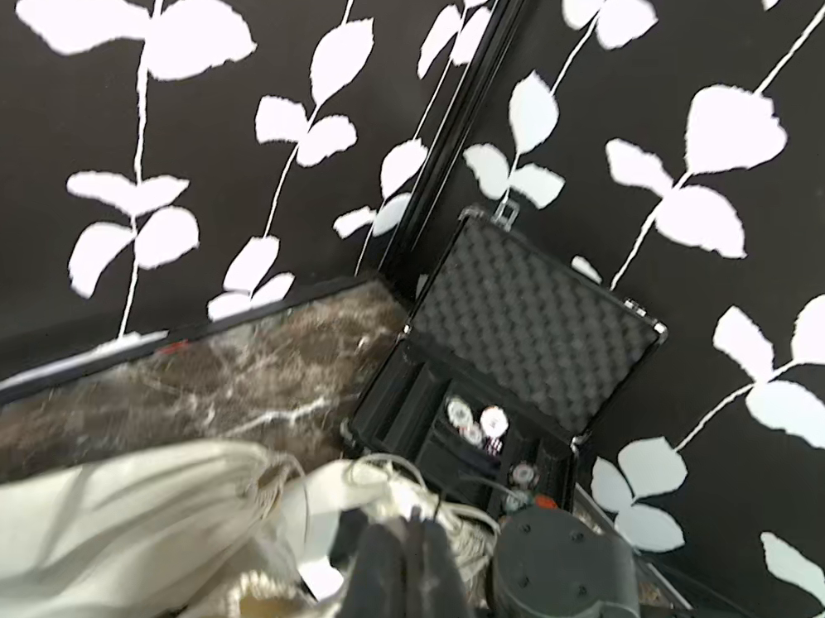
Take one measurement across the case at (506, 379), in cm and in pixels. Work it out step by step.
Physical span ≈ 29.7 cm
Edge pixels: (407, 324), (590, 426)
Span in pixels = sqrt((590 - 407)^2 + (426 - 324)^2) = 210 px
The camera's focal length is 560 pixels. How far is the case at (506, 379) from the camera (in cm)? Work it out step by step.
Depth = focal length * physical span / span in pixels = 560 * 29.7 / 210 = 79.2 cm
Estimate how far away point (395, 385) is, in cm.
77.2
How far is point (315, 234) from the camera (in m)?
0.833
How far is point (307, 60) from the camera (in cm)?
62.3
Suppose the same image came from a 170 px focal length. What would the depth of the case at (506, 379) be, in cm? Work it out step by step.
Depth = focal length * physical span / span in pixels = 170 * 29.7 / 210 = 24.0 cm
